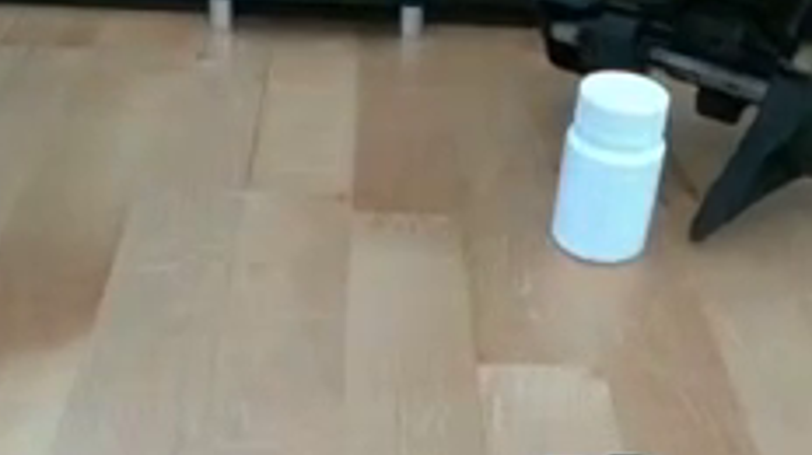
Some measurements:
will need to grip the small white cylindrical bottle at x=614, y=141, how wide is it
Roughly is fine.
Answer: 37 mm
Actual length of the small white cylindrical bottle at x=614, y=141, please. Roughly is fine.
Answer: 75 mm
